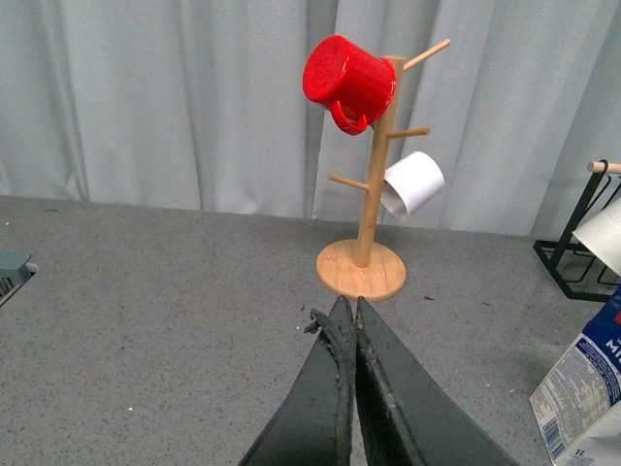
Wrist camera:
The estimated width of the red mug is 94 mm.
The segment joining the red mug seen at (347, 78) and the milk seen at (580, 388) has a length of 349 mm.
